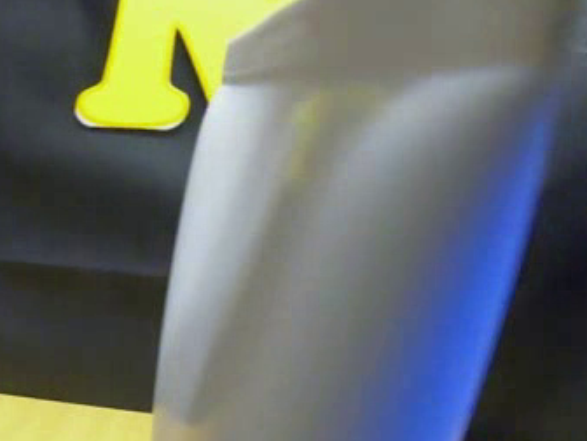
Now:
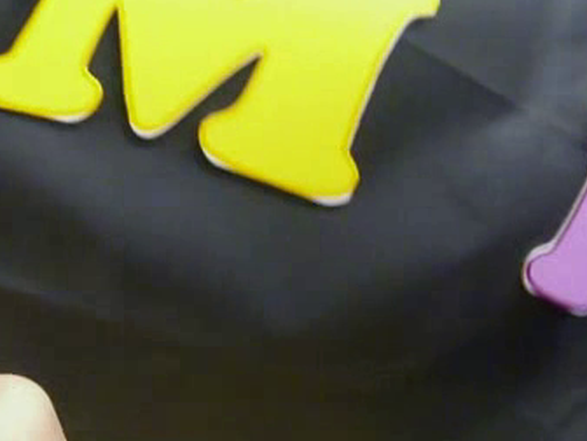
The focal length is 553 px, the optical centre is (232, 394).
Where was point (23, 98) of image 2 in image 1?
[126, 117]
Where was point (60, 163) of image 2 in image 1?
[173, 165]
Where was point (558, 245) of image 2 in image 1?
out of view
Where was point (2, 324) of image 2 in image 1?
[153, 306]
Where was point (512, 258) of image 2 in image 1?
out of view
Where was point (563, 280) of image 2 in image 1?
out of view
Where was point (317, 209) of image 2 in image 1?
hidden
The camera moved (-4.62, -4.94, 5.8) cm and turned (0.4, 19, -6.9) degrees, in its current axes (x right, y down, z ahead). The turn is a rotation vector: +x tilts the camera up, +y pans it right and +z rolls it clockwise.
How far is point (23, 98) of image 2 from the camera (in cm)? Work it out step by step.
In image 1: (126, 117)
Lens distortion: too large to triangulate
Depth ≈ 35.1 cm
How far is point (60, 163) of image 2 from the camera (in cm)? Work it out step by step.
In image 1: (173, 165)
Lens distortion: too large to triangulate
Depth ≈ 38.4 cm
